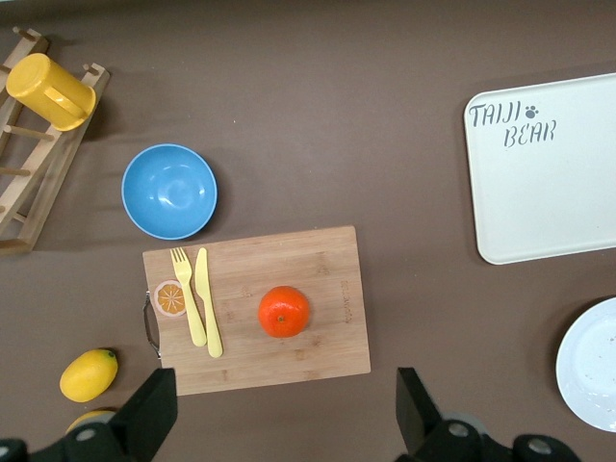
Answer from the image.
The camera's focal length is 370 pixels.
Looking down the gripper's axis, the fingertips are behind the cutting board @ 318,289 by forty-one centimetres.
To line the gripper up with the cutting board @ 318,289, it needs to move two centimetres to the right.
